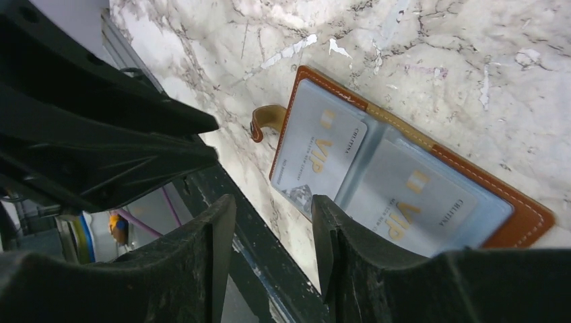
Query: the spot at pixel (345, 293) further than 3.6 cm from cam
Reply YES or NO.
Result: YES.
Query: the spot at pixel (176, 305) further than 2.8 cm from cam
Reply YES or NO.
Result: YES.
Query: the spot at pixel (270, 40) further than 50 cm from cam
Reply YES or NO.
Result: NO.
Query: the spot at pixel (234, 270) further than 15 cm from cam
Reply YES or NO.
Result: YES.
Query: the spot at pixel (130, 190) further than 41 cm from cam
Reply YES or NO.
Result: NO.
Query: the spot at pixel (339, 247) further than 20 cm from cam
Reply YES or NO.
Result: NO.
